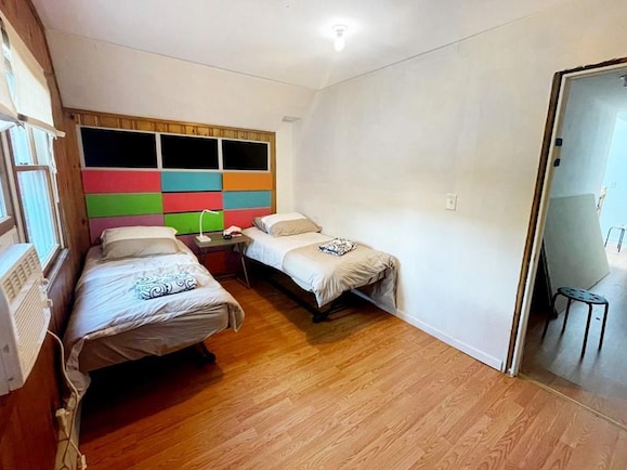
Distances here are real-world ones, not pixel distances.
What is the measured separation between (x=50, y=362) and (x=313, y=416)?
4.60 feet

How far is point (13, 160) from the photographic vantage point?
140 centimetres

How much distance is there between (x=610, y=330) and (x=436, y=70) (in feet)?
9.18

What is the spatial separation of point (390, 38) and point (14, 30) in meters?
2.19

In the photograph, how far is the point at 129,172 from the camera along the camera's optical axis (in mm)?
3152

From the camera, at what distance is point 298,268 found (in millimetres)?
2773

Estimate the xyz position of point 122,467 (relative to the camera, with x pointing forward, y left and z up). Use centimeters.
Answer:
(147, 94, -114)

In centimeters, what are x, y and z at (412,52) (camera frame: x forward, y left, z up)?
(236, -82, 152)

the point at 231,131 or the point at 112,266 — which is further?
the point at 231,131

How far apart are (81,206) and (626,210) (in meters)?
8.42

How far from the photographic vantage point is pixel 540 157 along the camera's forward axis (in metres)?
1.82

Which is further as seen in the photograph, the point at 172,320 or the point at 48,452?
the point at 172,320

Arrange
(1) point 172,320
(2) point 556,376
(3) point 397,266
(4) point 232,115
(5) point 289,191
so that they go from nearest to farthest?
(1) point 172,320, (2) point 556,376, (3) point 397,266, (4) point 232,115, (5) point 289,191

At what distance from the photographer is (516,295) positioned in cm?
206

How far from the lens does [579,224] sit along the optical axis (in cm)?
353

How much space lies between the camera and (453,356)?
2.37m

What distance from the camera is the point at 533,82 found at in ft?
5.94

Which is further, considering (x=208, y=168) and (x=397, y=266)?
(x=208, y=168)

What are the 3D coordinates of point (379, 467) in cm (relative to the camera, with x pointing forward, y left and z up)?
(151, -34, -117)

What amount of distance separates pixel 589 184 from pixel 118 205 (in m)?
5.73

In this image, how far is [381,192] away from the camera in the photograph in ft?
9.64

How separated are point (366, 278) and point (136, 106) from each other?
114 inches

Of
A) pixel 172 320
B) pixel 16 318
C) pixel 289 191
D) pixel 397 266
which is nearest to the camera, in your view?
pixel 16 318
